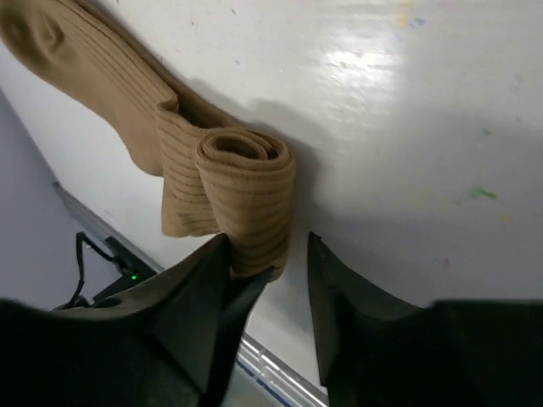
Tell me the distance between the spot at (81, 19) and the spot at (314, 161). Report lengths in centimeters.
14.1 centimeters
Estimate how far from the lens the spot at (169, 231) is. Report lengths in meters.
0.208 meters
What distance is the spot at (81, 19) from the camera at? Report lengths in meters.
0.165 meters
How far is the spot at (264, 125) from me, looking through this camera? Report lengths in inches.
5.2 inches
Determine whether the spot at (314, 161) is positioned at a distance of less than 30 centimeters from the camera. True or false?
true
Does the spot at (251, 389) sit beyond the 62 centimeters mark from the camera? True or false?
false
